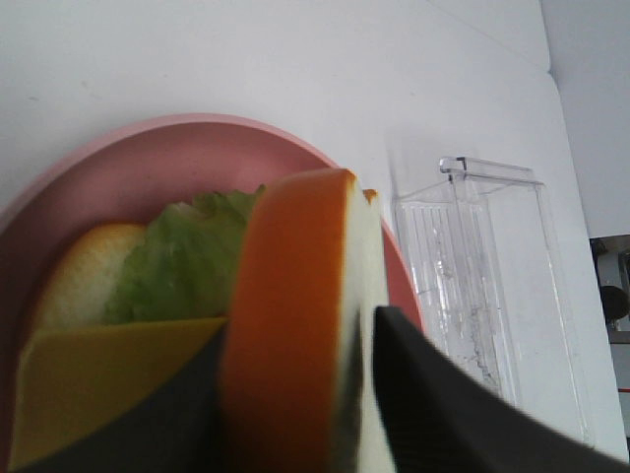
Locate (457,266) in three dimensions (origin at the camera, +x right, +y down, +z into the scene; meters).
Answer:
(0.098, 0.035, 0.332)

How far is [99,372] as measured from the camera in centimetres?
12.3

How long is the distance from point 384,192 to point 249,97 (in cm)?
10.8

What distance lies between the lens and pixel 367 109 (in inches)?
11.87

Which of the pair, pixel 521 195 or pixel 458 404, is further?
pixel 521 195

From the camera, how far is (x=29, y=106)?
16.1 cm

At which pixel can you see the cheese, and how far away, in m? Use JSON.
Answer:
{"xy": [99, 385], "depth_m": 0.122}

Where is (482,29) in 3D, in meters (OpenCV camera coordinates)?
(0.160, -0.175, 0.462)

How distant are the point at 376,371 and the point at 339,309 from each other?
0.130 ft

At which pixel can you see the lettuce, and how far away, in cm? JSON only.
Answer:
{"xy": [188, 256], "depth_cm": 15.1}

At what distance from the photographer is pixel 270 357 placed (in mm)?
81

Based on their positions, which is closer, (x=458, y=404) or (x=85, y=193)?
(x=458, y=404)

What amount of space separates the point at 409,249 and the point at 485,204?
0.123 meters

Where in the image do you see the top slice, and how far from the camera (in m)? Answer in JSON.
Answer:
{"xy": [286, 326], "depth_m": 0.081}

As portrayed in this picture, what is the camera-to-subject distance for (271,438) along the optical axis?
79mm

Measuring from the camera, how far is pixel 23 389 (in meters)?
0.118

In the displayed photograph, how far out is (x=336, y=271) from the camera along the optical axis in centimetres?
8.5

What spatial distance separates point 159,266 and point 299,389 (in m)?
0.084

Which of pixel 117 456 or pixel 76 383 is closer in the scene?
pixel 117 456

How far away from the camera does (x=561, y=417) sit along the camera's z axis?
0.387 m
